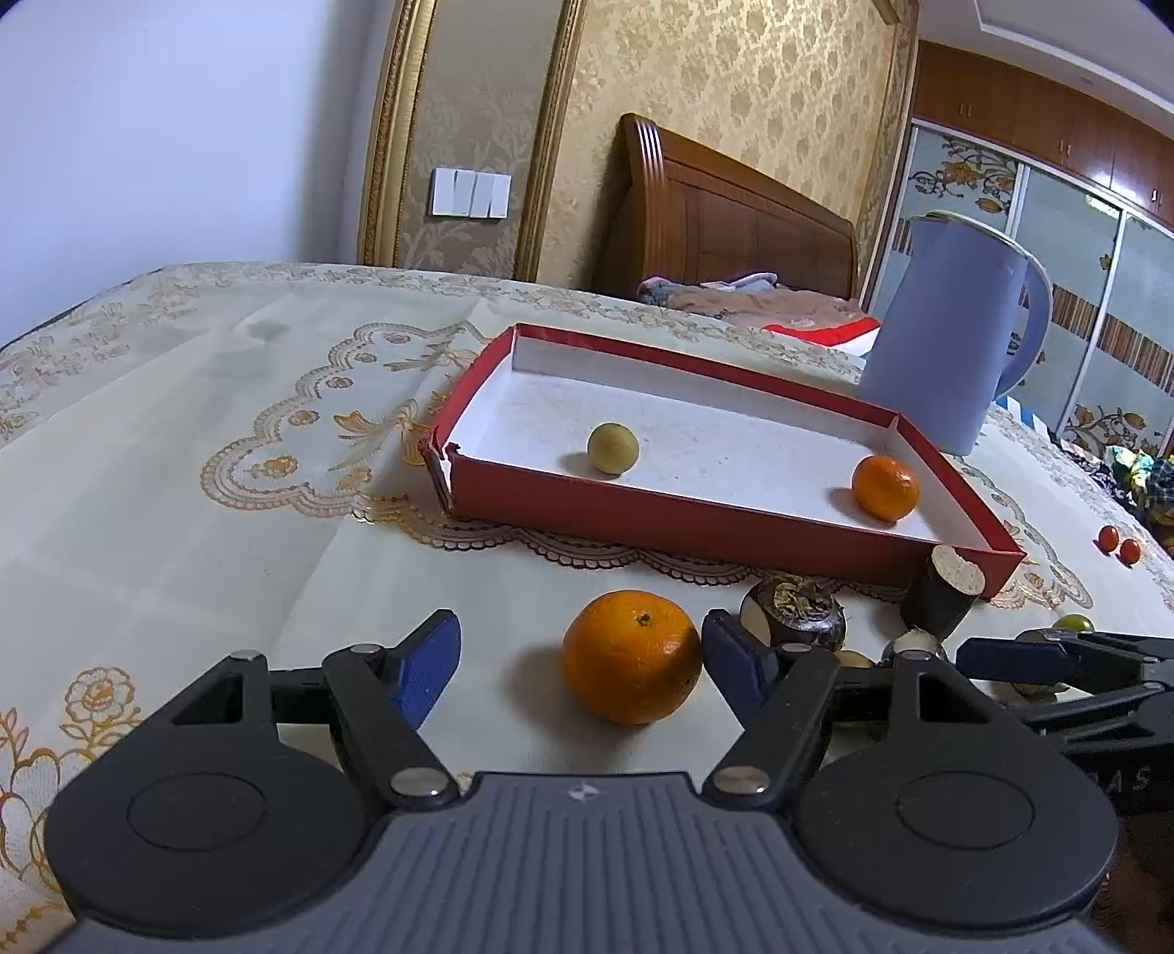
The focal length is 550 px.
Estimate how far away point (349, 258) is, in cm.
82.7
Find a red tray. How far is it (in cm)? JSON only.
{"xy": [661, 525], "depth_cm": 22.5}
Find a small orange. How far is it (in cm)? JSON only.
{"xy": [886, 489], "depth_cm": 28.9}
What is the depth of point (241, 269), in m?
0.56
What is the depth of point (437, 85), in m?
0.73
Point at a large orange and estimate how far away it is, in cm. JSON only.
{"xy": [632, 657], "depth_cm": 14.8}
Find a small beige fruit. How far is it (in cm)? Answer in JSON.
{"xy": [613, 448], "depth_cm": 27.5}
